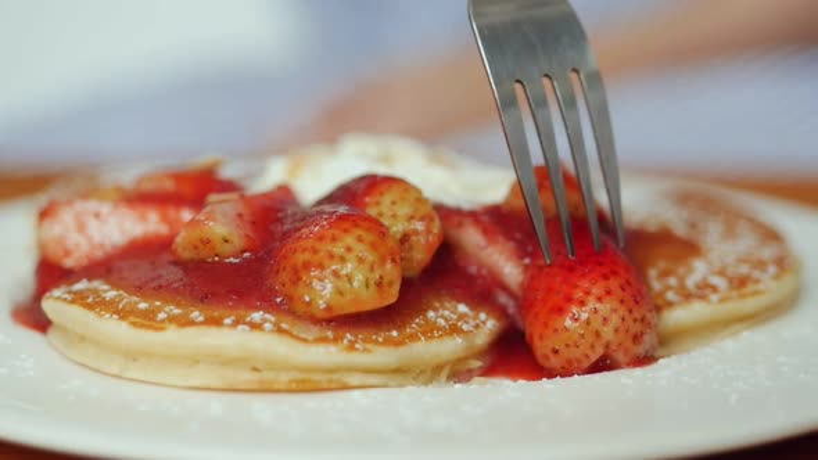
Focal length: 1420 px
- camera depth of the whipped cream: 346 millimetres
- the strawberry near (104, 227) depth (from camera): 321 millimetres
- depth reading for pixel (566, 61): 302 millimetres
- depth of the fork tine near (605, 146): 308 millimetres
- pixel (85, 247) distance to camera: 320 millimetres
